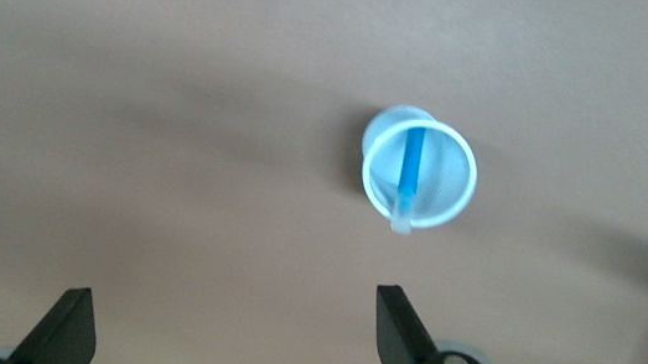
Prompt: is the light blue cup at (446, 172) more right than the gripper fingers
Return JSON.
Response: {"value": true}

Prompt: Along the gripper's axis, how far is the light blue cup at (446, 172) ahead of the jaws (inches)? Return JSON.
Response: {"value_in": 10.8}

